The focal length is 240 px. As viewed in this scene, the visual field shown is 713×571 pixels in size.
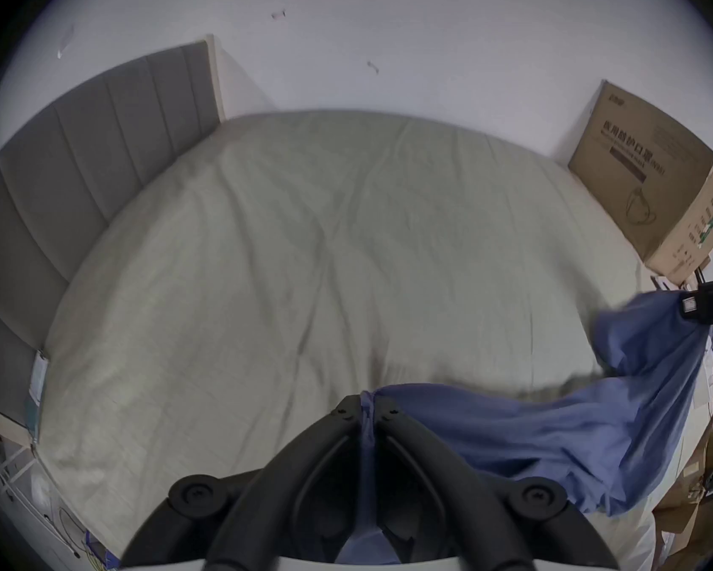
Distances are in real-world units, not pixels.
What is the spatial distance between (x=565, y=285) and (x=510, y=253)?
11.1 centimetres

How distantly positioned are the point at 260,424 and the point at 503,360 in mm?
249

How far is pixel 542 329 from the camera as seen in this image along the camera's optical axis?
0.24m

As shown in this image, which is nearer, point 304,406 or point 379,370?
point 304,406

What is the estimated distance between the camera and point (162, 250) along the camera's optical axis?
0.958 ft

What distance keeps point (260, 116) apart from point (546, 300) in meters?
0.97

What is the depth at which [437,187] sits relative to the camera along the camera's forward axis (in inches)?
15.78

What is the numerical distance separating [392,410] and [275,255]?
246 millimetres

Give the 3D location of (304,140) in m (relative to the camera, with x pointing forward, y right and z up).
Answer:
(0.512, -0.130, 0.351)

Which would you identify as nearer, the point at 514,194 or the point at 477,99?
the point at 514,194

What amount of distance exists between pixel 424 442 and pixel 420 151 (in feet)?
1.91

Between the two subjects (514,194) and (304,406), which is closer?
(304,406)

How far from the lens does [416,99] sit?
0.68 metres

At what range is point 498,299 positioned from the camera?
26.3 centimetres

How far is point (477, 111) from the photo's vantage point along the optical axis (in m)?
0.67

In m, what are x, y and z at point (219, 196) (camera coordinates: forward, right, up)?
(0.368, -0.243, 0.158)

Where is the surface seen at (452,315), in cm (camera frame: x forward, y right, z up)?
(24.8, 10.4, -3.2)

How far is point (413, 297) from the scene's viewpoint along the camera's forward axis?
260mm

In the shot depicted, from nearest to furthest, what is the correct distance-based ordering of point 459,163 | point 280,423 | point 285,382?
point 280,423
point 285,382
point 459,163

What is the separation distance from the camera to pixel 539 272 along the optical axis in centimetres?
29.4

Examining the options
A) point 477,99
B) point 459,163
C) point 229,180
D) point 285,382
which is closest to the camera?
point 285,382

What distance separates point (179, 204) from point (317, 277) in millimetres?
340

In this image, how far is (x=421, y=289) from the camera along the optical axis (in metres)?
0.27
